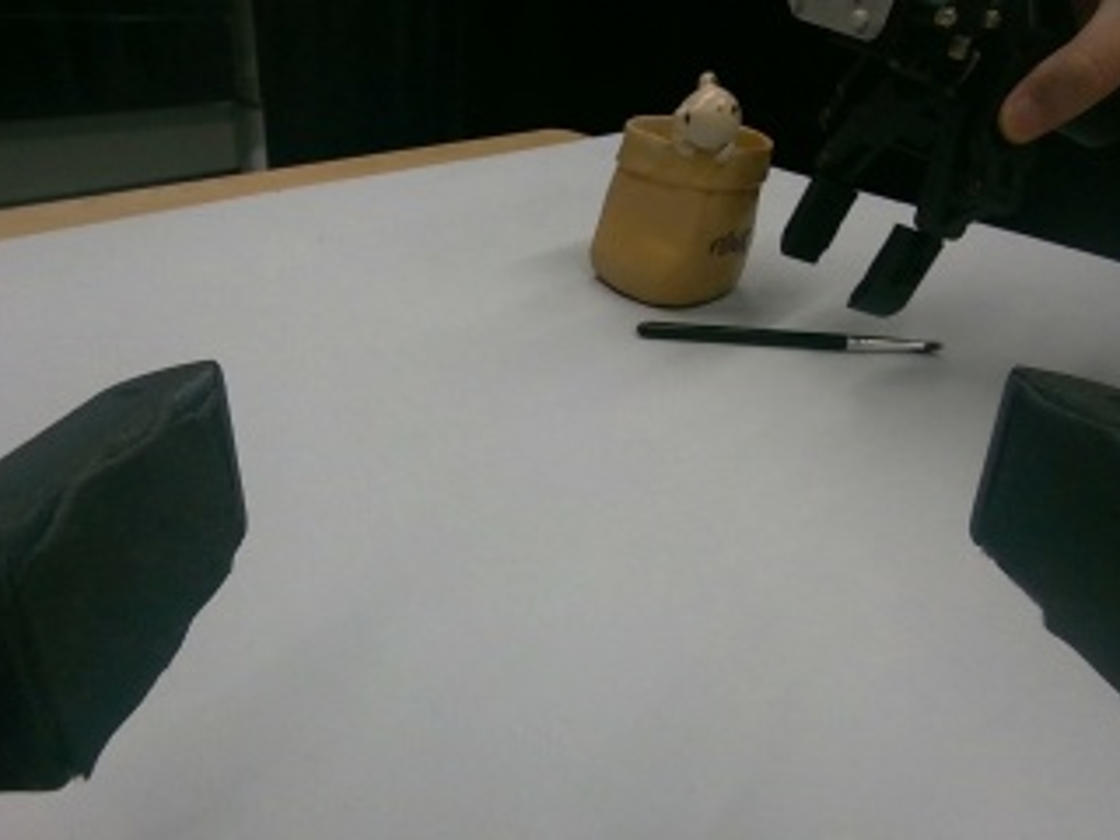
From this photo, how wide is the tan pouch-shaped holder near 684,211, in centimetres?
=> Roughly 7.0 cm
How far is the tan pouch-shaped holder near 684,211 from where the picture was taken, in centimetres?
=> Roughly 35.6 cm
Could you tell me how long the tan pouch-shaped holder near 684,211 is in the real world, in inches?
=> Roughly 4.1 in
